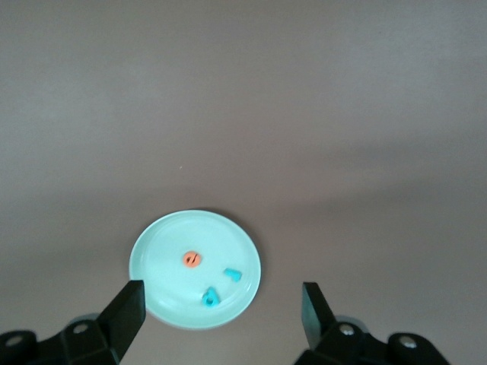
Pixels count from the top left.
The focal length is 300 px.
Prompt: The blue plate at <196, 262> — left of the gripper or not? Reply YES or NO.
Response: YES

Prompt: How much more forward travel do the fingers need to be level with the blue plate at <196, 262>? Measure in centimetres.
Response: 28.4 centimetres

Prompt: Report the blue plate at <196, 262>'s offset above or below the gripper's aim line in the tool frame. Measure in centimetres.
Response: down 9.6 centimetres

